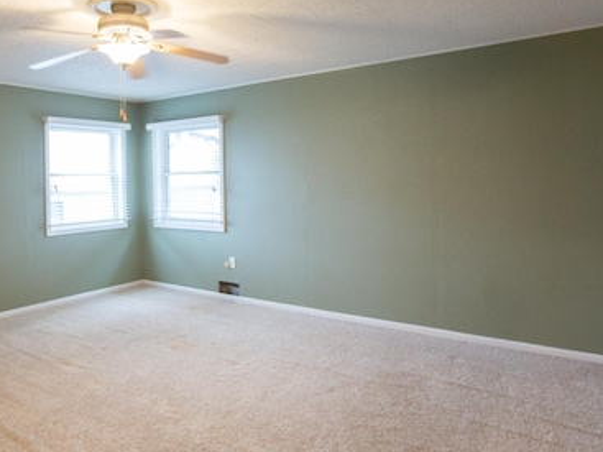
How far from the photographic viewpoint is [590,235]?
3894mm

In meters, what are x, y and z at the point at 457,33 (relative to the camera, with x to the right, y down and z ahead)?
(1.12, -1.42, 3.69)

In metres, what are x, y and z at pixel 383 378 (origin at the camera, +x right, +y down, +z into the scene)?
(0.52, 1.01, 3.52)

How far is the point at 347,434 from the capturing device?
9.04 feet

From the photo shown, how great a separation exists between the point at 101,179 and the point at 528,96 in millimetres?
4464

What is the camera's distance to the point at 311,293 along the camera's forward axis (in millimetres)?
5046

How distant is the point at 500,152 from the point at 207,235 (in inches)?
123

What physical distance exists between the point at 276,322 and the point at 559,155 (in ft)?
8.87

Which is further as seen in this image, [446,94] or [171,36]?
[446,94]

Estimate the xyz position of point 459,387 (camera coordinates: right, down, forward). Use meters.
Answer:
(0.98, 1.02, 3.44)

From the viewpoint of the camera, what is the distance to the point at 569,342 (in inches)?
159

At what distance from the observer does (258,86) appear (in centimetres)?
512

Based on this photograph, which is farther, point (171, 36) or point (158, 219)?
point (158, 219)

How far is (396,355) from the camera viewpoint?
13.0ft

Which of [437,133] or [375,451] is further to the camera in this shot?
[437,133]

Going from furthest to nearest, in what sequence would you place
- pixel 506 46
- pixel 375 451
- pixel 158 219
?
pixel 158 219
pixel 506 46
pixel 375 451

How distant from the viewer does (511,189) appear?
4.10m

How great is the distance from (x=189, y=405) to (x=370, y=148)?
9.07 ft

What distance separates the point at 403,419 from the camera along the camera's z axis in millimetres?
2951

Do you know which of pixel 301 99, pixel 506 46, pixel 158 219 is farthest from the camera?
pixel 158 219

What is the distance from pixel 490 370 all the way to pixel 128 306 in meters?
3.41

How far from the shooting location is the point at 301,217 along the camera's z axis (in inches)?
198

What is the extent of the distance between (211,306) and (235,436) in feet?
8.66
